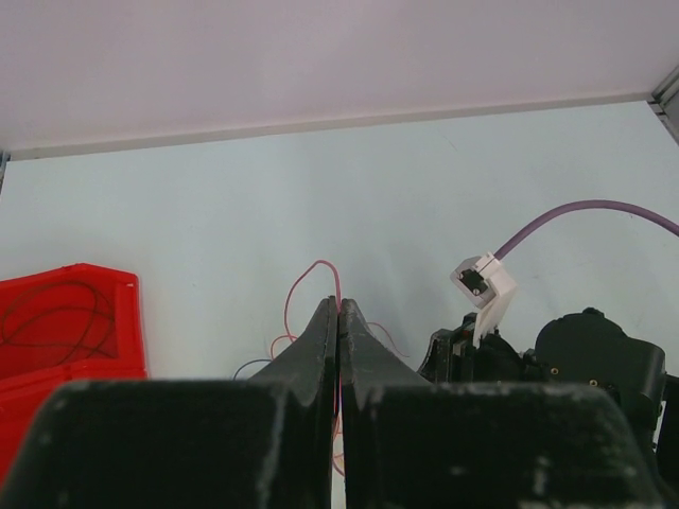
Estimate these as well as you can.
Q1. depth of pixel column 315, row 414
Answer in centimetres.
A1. 4.4

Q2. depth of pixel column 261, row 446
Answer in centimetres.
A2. 3.3

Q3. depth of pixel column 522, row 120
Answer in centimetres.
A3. 73.2

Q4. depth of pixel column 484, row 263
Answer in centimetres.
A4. 35.0

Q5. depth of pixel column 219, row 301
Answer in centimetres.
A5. 53.3

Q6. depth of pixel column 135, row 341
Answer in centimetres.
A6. 46.6

